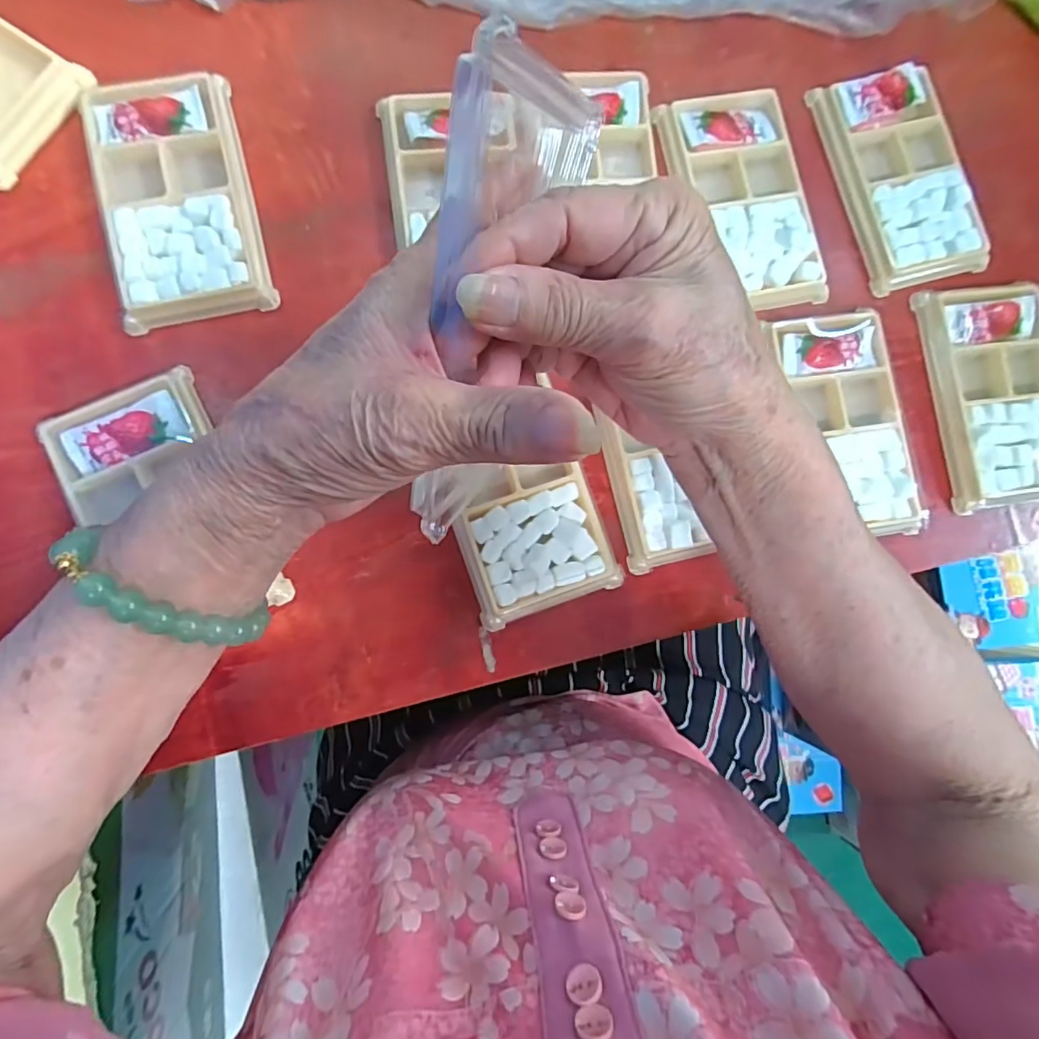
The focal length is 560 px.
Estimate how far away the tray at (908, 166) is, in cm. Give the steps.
Edge pixels: (865, 76), (935, 280)
Real span ~ 13.4 cm
Span in pixels = sqrt((935 - 865)**2 + (280 - 76)**2) = 216 px
Depth = focal length * real span / span in pixels = 560 * 13.4 / 216 = 34.7 cm
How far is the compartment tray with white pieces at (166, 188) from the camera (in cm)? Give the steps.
Edge pixels: (151, 79), (201, 321)
Real span ~ 13.7 cm
Span in pixels = sqrt((201 - 151)**2 + (321 - 79)**2) = 247 px
Depth = focal length * real span / span in pixels = 560 * 13.7 / 247 = 31.1 cm
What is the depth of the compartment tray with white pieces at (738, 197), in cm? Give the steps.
Edge pixels: (711, 96), (771, 310)
Real span ~ 13.4 cm
Span in pixels = sqrt((771 - 711)**2 + (310 - 96)**2) = 222 px
Depth = focal length * real span / span in pixels = 560 * 13.4 / 222 = 33.8 cm
